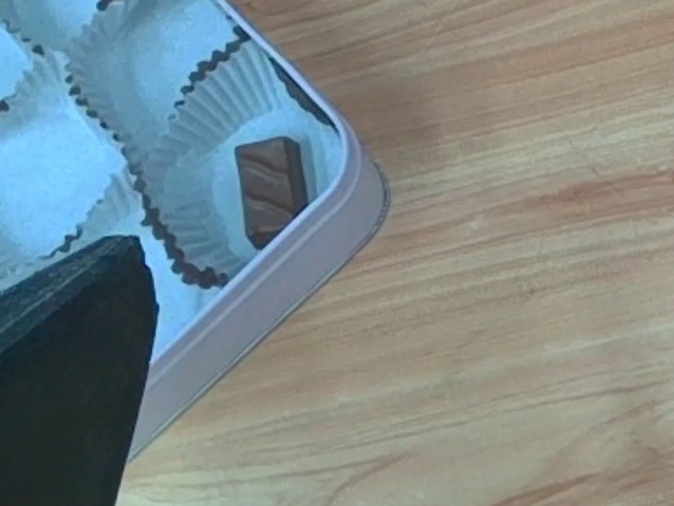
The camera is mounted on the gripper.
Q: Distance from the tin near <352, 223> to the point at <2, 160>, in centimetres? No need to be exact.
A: around 12 cm
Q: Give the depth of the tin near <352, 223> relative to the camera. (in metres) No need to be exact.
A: around 0.37 m
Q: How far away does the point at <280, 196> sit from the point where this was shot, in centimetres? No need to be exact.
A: around 38 cm
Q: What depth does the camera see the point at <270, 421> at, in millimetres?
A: around 389 mm
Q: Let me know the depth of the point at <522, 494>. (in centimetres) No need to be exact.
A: around 36 cm
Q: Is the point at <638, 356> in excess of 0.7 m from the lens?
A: nope
